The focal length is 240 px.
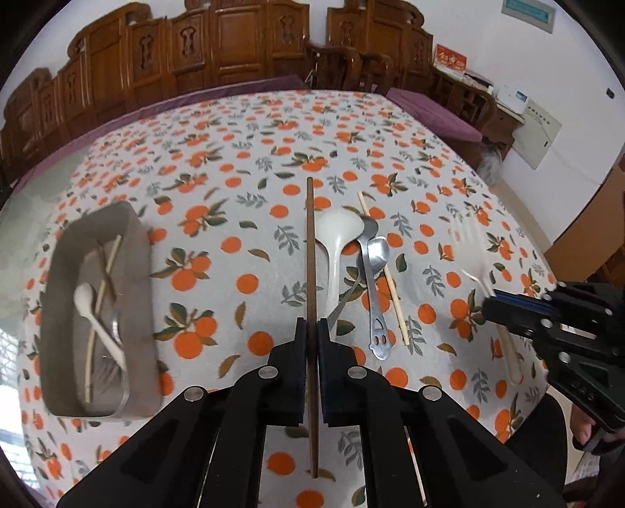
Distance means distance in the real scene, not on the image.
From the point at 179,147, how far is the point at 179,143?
19 millimetres

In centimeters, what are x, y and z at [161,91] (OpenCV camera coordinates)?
(-73.4, -85.2, 76.1)

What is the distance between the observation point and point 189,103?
28.70 inches

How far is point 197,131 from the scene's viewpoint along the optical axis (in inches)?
14.56

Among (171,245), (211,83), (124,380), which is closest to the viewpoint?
(124,380)

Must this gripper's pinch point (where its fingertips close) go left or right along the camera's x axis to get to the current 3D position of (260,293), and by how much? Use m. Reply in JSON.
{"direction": "left", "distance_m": 0.046}

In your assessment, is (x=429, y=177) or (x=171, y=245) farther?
(x=429, y=177)

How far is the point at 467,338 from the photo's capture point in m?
0.202

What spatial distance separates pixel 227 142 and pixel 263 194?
15.8 centimetres

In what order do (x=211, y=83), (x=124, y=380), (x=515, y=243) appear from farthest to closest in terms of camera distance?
1. (x=211, y=83)
2. (x=515, y=243)
3. (x=124, y=380)

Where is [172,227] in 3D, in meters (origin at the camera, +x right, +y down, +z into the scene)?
(-0.161, -0.044, 0.242)

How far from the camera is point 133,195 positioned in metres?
0.267

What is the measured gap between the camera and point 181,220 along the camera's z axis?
248 mm

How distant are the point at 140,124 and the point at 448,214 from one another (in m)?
0.693

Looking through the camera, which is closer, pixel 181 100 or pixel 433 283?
pixel 433 283

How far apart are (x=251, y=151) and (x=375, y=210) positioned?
208 mm

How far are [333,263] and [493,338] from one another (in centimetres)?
20.2

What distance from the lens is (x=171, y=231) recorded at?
0.240 meters

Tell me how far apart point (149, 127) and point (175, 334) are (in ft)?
1.656

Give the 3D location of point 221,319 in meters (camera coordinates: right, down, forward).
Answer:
(-0.079, 0.047, 0.194)

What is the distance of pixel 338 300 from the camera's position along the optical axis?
21.5 cm

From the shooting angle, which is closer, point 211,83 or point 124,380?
point 124,380

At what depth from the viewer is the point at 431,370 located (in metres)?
0.184

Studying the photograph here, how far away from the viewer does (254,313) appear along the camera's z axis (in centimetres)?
20.1

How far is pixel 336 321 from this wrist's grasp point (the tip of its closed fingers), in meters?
0.078

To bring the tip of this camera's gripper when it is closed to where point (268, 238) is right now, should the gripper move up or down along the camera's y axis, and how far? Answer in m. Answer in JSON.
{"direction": "up", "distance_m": 0.063}

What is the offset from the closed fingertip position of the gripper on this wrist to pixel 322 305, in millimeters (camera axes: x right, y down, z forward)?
(9, 0, 81)
